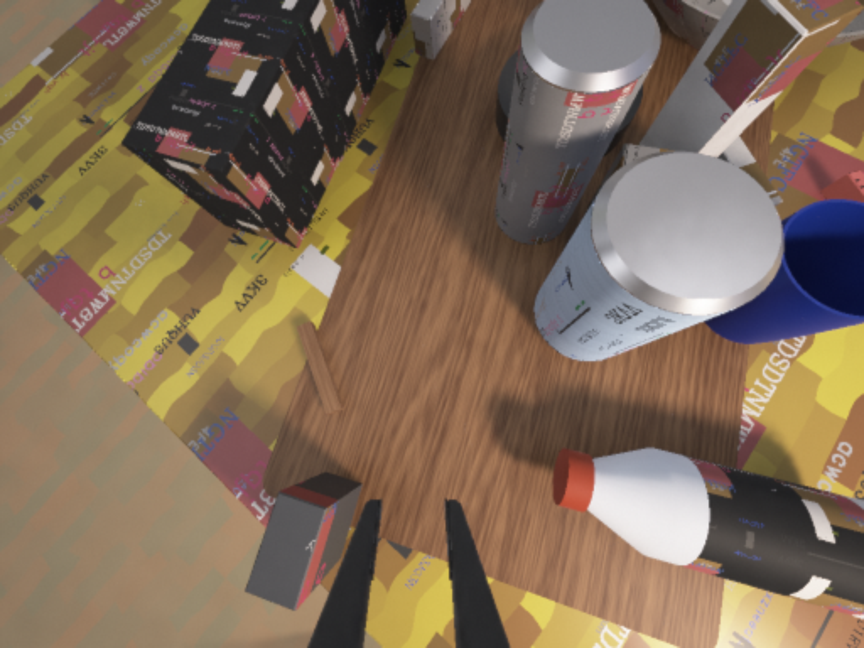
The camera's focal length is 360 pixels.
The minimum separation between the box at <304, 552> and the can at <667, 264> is 0.151 m.
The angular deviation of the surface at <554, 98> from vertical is 0°.
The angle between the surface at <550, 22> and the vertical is 90°.
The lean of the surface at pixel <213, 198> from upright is 0°.
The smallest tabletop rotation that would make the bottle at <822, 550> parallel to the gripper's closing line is 13°.
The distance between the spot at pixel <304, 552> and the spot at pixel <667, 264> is 0.194 m.
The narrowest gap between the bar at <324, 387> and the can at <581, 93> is 0.152 m.
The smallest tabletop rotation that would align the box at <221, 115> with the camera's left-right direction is 70°.
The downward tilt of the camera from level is 75°.
